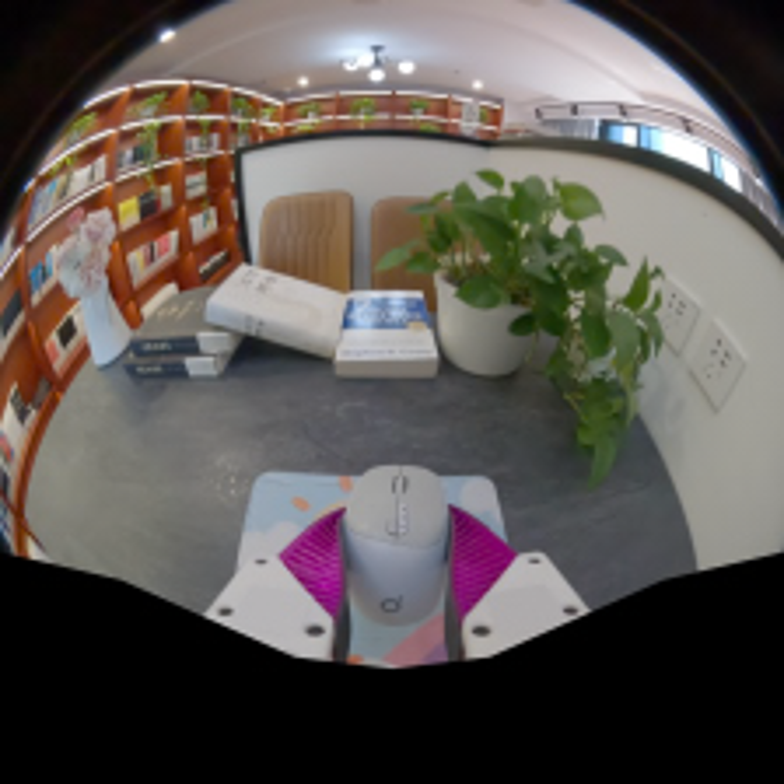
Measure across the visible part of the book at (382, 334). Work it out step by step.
Real size ≈ 12.9 cm
Edges: (344, 334), (432, 334)
Apparent size = 432 - 344 = 88 px
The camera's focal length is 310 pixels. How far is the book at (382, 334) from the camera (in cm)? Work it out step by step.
Distance from the camera = focal length × real size / apparent size = 310 × 12.9 / 88 = 45.4 cm
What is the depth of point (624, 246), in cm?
37.9
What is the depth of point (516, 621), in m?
0.060
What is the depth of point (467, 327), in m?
0.382
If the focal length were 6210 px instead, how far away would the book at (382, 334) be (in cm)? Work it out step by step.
Distance from the camera = focal length × real size / apparent size = 6210 × 12.9 / 88 = 910.3 cm
